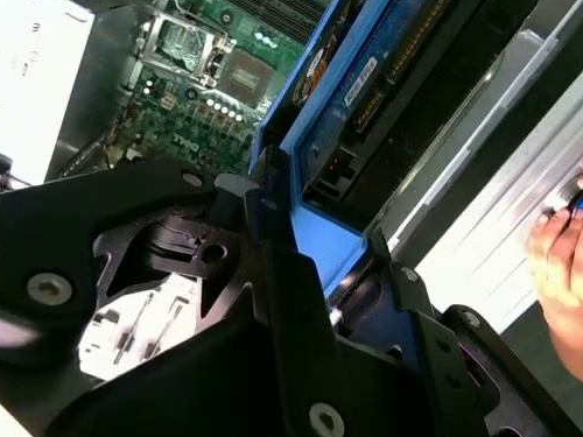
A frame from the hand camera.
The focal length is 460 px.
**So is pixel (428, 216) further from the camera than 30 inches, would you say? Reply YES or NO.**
NO

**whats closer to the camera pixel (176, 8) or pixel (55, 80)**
pixel (55, 80)

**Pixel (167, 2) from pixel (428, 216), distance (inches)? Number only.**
10.9

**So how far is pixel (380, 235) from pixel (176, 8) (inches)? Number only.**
12.8

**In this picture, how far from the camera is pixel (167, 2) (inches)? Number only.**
15.2

